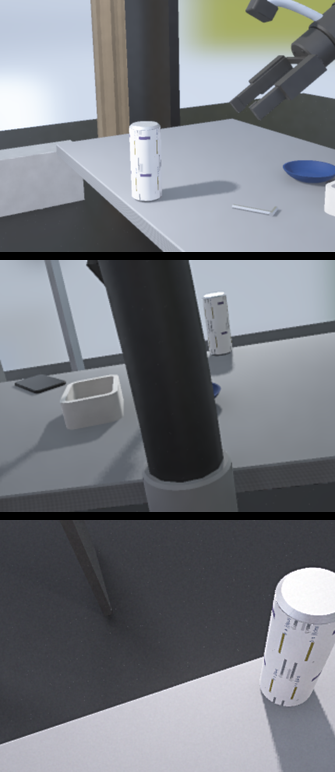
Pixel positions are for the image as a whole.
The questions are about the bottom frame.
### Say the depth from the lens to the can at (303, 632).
227 millimetres

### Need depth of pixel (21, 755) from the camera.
333 millimetres

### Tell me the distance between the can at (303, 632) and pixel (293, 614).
16 millimetres

